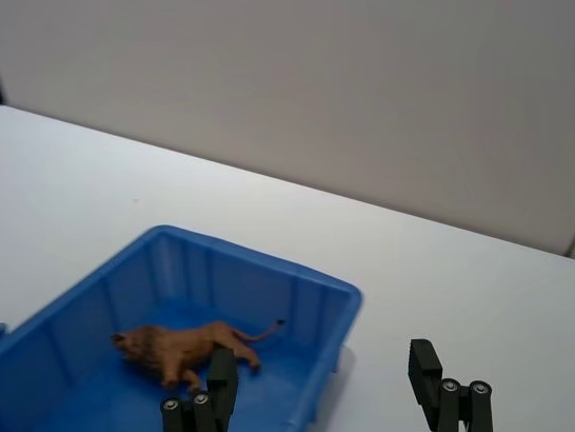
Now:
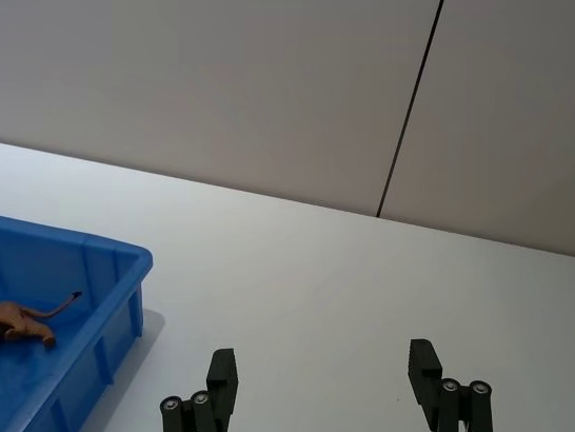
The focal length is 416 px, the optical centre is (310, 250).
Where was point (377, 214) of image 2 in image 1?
[567, 254]
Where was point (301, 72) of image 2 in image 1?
[504, 97]
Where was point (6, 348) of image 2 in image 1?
hidden
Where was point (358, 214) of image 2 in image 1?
[545, 252]
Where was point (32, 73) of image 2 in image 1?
[229, 96]
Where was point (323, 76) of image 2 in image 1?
[530, 101]
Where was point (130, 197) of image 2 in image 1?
[308, 218]
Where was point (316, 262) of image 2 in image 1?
[505, 307]
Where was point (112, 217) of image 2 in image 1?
[294, 238]
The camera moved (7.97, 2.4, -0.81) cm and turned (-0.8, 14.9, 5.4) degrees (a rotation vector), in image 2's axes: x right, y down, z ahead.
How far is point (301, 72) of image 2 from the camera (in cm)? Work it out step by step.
Match in image 1: (504, 97)
Lens distortion: small
Corrected for the turn = (504, 97) rotated by (0.8, -14.9, -5.4) degrees = (371, 91)
Disparity in x = 371 - 301 = 70 px
Pixels from centre = 371 - 310 = 61 px
Depth = (focal length * move right - pixels from centre * move ahead) / disparity = (416 * 7.97 - 61 * (-0.81)) / 70 = (3315.52 - (-49.41)) / 70 = 3364.93 / 70 = 48.1 cm
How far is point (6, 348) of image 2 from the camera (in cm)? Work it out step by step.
Match in image 1: hidden, so can't triangulate
Depth: about 30.1 cm
